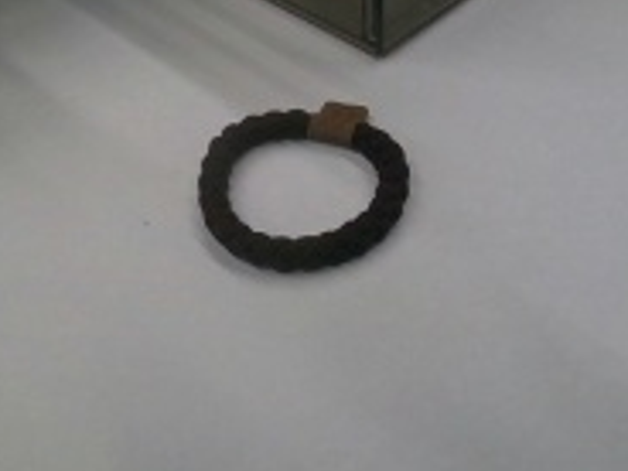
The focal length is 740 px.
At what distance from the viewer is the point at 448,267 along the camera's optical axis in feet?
0.631

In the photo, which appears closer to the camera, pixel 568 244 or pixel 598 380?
pixel 598 380

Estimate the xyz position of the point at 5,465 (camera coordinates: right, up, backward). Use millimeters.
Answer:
(-70, -52, -165)

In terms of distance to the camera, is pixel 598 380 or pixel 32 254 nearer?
pixel 598 380

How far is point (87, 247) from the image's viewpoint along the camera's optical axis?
0.204 m

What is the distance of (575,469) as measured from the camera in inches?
6.26

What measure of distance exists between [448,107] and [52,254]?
12.5cm

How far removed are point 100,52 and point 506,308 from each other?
0.547 feet

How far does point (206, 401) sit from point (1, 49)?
0.169 meters

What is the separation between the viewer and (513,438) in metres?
0.164

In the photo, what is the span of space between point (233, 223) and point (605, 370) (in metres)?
0.096

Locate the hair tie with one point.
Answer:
(305, 189)

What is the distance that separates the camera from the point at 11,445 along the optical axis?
0.168 meters

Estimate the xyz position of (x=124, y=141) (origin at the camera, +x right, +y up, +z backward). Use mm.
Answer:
(-60, 30, -229)

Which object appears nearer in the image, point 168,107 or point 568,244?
point 568,244

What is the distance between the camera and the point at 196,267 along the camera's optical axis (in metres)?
0.197

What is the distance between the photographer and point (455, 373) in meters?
0.174

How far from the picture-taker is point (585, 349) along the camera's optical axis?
0.176 m
